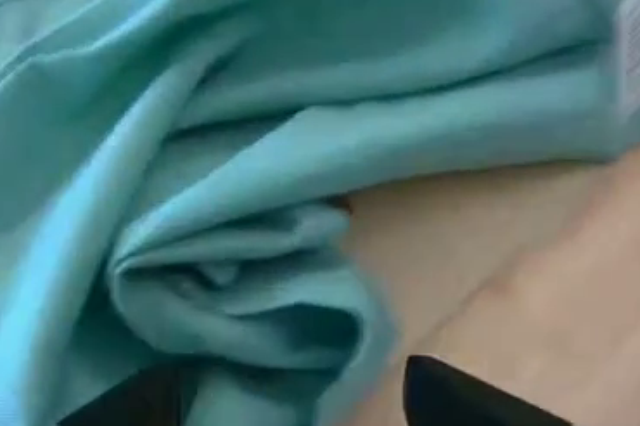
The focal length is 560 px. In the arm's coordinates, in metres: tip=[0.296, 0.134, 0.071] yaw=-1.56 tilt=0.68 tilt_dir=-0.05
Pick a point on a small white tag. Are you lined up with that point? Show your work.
Small white tag: pixel (632, 52)
Spot straight below the gripper: (270, 412)
Offset right in the image ≈ 0.139 m
Offset up in the image ≈ 0.133 m
Image right, in the arm's axes = (cos(yaw), sin(yaw)) = (cos(-1.56), sin(-1.56)) = (0.011, -1.000)
Image up, in the arm's axes = (-sin(yaw), cos(yaw)) = (1.000, 0.011)
Move = offset right × image right + offset up × image up = 0.139 × (0.011, -1.000) + 0.133 × (1.000, 0.011) = (0.135, -0.138) m
Target = tip + move = (0.296, 0.134) + (0.135, -0.138) = (0.431, -0.004) m
Length of the move = √(0.135² + (-0.138)²) = 0.193 m
Lined up (within 0.02 m)? 0.193 ≥ 0.02, so no
